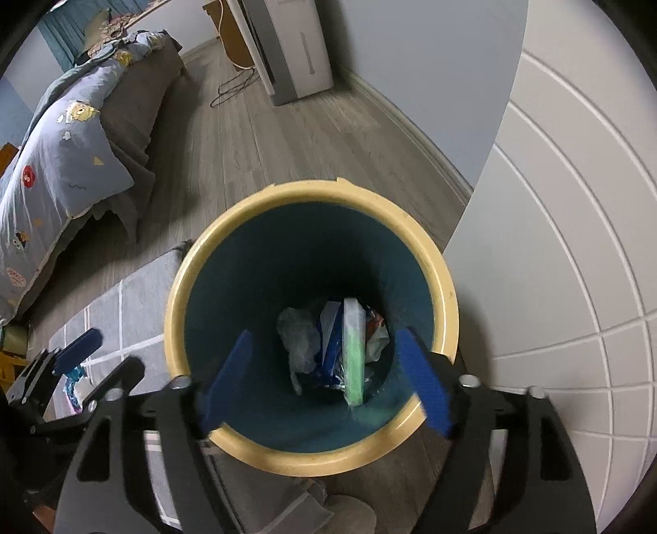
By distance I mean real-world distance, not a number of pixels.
[request] What's the distance between point (450,128) and point (165,189)?
[reply] around 84.7 cm
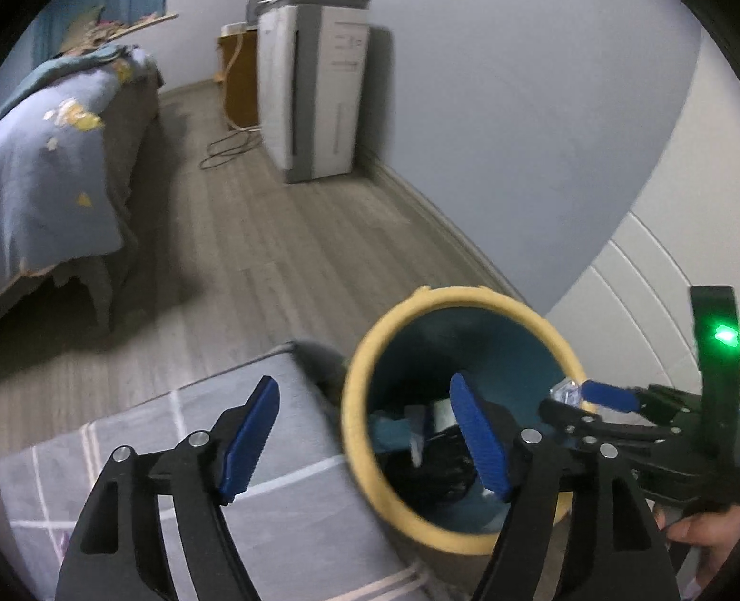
[request] What's the distance between point (251,513) and point (370,507)?
[reply] around 9.7 cm
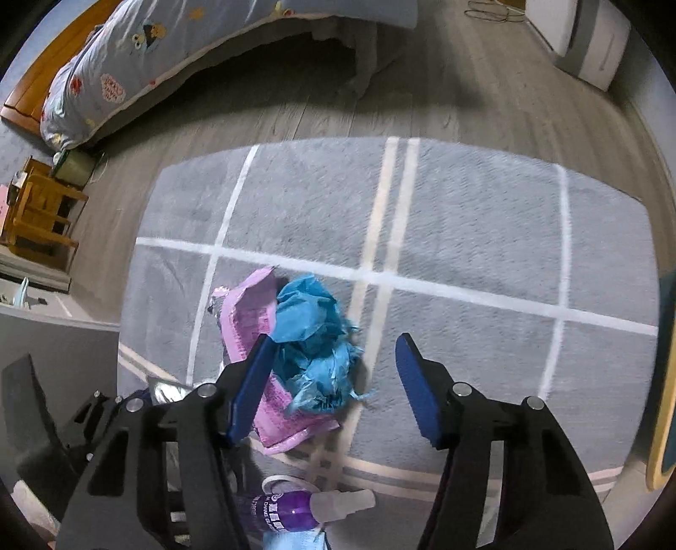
[request] What's the distance between point (219,328) and point (255,93)?
[reply] around 68.1 cm
